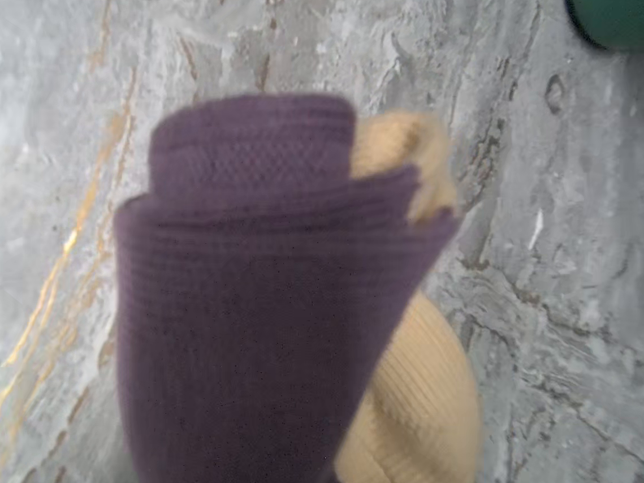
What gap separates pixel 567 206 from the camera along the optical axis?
185 mm

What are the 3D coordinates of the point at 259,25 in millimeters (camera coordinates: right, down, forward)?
(-18, -57, 106)

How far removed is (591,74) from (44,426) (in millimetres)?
233

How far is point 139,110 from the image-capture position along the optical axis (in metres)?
0.088

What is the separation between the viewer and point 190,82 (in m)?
0.095

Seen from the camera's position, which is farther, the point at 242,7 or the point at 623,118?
the point at 623,118

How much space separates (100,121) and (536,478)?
0.658ft

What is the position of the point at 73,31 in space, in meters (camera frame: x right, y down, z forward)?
(-0.058, -0.047, 0.079)

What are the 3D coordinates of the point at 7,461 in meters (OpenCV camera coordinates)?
(-0.071, 0.048, 0.072)

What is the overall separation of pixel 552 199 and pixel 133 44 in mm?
166

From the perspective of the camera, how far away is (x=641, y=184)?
215mm

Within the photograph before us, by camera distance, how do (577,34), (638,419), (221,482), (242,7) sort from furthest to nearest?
1. (638,419)
2. (577,34)
3. (242,7)
4. (221,482)

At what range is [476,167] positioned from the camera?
156 millimetres

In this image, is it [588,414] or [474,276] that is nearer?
[474,276]

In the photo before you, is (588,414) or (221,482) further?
(588,414)

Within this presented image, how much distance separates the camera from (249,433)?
0.200 ft

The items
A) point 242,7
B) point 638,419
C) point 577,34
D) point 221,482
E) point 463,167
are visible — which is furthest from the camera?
point 638,419

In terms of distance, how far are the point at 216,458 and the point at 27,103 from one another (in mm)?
81

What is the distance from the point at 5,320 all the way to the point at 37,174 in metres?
0.032

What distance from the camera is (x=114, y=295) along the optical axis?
85 mm

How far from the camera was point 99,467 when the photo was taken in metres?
0.084

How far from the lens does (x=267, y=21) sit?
0.108m

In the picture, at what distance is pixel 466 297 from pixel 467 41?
8.5 cm
